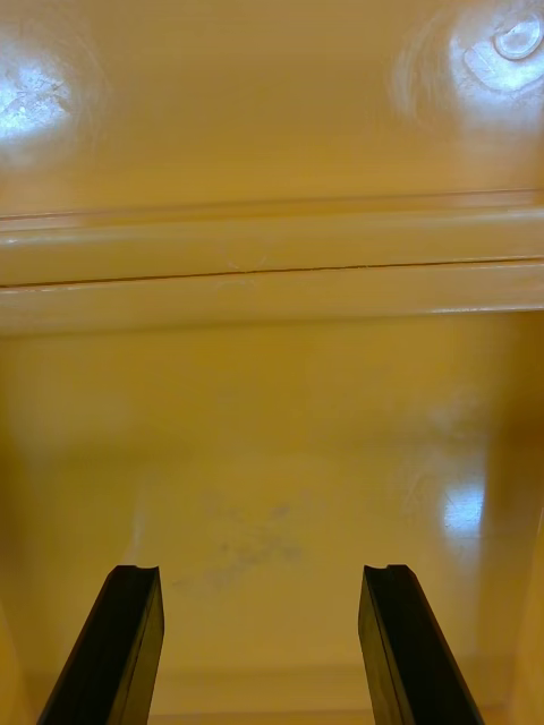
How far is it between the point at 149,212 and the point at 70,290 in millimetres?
68

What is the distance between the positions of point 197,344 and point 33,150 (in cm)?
10.3

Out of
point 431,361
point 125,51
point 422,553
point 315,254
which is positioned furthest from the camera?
point 422,553

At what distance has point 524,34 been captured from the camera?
166 millimetres

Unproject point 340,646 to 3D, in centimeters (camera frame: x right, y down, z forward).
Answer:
(4.7, 17.1, 26.6)

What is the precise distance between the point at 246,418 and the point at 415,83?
158 mm

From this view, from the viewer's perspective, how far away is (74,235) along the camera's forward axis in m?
0.130

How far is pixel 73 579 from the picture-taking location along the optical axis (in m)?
0.248

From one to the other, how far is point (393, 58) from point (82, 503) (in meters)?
0.246

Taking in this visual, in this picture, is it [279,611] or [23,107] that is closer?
[23,107]

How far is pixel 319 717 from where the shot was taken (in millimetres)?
283

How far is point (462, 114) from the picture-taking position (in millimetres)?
175

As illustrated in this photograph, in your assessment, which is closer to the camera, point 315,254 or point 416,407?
point 315,254

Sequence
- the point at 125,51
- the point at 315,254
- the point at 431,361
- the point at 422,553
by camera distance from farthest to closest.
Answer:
the point at 422,553 → the point at 431,361 → the point at 125,51 → the point at 315,254

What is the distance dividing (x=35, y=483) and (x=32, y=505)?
0.014m

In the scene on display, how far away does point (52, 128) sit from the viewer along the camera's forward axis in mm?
175

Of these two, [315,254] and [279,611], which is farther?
[279,611]

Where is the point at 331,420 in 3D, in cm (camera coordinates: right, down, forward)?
(3.4, 2.9, 21.8)

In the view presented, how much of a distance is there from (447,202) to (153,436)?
170 mm

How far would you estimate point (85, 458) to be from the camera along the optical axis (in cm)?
22.3

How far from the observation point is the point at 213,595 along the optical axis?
25.2cm

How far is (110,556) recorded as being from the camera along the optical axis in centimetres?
24.3

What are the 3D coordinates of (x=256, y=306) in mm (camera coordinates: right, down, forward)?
(-2, -17, 135)
